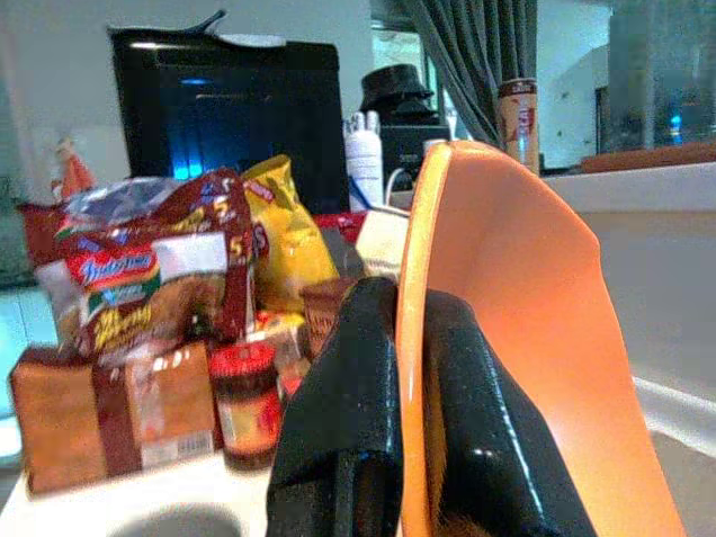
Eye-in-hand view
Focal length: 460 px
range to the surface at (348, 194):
73cm
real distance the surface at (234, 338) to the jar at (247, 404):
7cm
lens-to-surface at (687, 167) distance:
36cm
